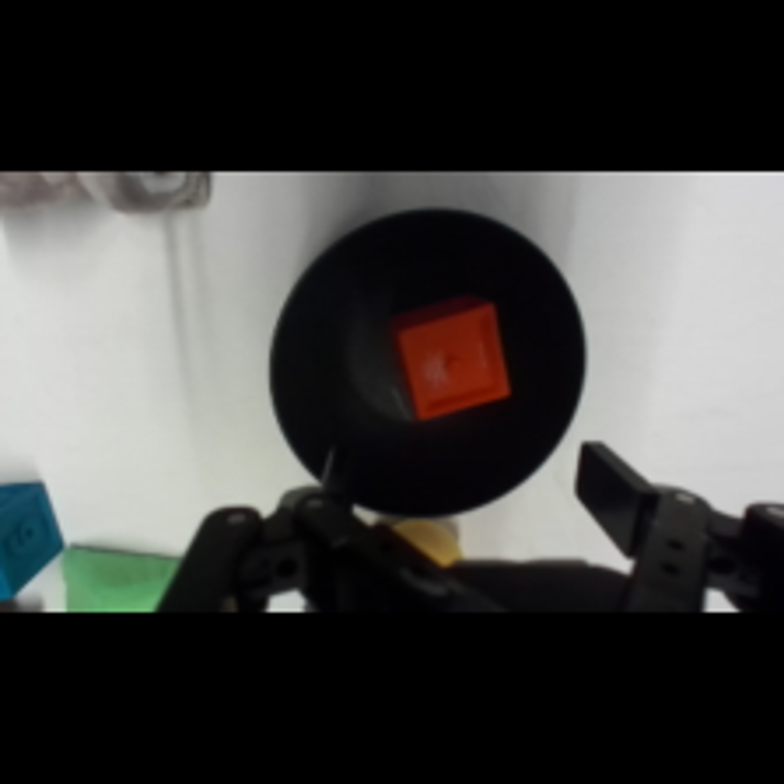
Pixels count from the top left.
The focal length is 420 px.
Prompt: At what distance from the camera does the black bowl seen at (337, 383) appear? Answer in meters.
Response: 0.280 m

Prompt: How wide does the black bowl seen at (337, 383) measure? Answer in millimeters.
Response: 171 mm

